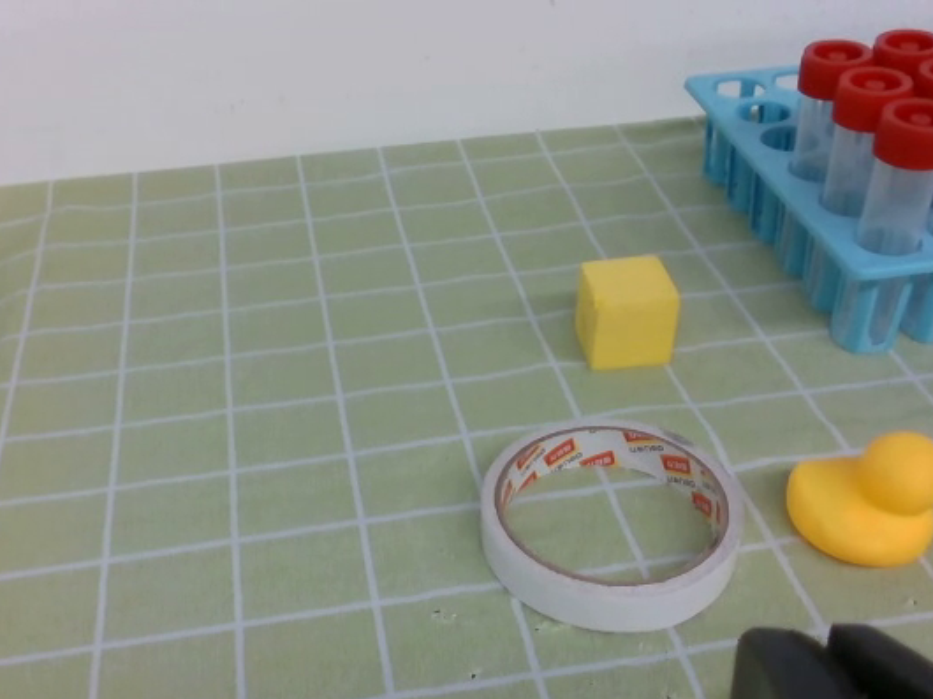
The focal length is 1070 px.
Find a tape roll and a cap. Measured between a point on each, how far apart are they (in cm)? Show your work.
Tape roll: at (569, 597), depth ≈ 37.9 cm
Cap: at (918, 132), depth ≈ 42.7 cm
Gap in the image plane ≈ 22.9 cm
Depth gap = 42.7 - 37.9 = 4.8 cm
Total distance = sqrt(gap in the image plane^2 + depth gap^2) = sqrt(22.9^2 + 4.8^2) = 23.4 cm
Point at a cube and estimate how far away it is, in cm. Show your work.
Location: (627, 303)
Edges: (627, 257), (627, 367)
Span in pixels = 367 - 257 = 110 px
Physical span ≈ 5.1 cm
Distance = focal length * physical span / span in pixels = 1070 * 5.1 / 110 = 49.6 cm
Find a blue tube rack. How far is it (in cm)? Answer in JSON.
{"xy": [874, 298], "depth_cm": 48.4}
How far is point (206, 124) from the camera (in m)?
0.673
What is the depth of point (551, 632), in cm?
38.3
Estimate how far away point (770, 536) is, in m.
0.415
